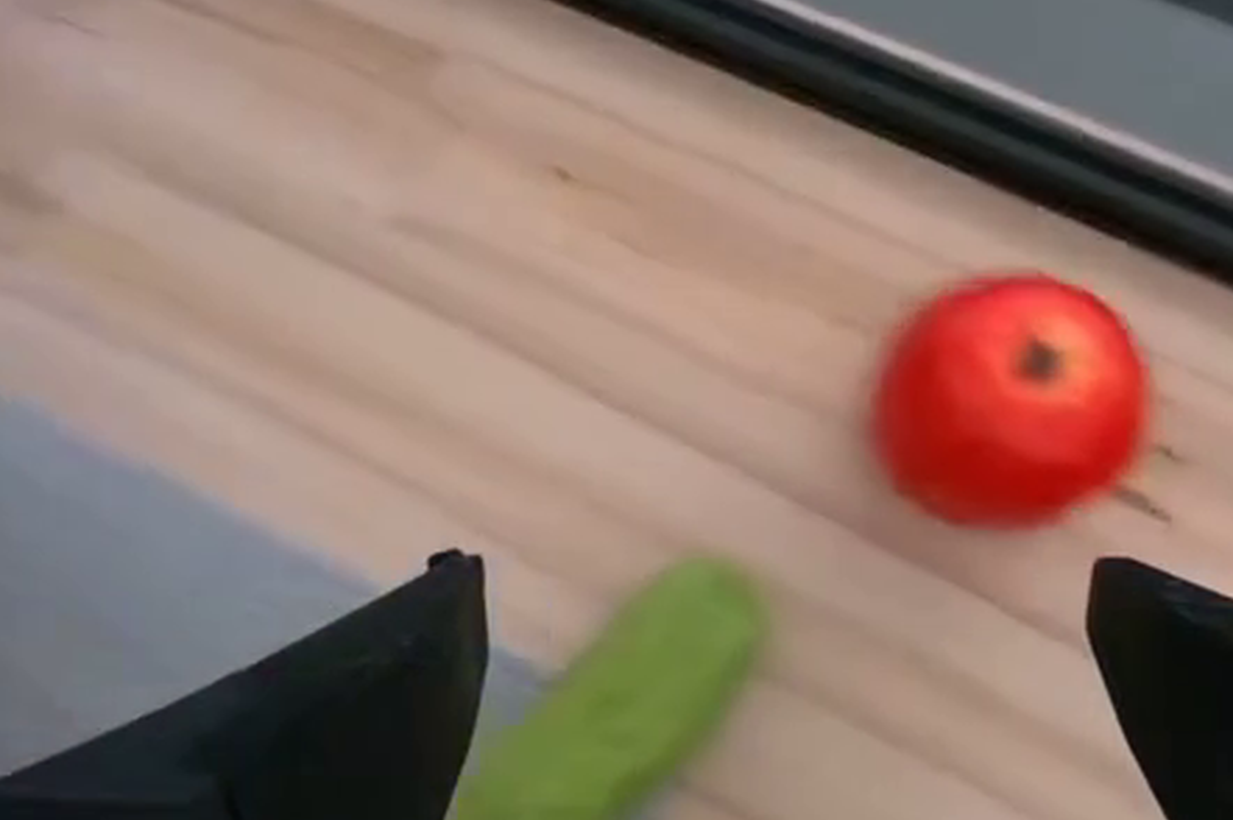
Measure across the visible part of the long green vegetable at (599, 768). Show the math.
Physical span ≈ 3.8 cm
Endpoints: (535, 702), (640, 810)
Apparent span = √((640 − 535)² + (810 − 702)²) = 151 px
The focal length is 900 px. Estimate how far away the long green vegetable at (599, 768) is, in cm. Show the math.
Distance from the camera = focal length × physical span ÷ apparent span = 900 × 3.8 ÷ 151 = 22.6 cm
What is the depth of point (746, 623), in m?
0.239
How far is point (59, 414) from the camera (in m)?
0.290
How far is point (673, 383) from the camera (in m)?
0.293
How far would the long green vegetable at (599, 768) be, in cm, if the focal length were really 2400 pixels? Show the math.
Distance from the camera = focal length × physical span ÷ apparent span = 2400 × 3.8 ÷ 151 = 60.4 cm
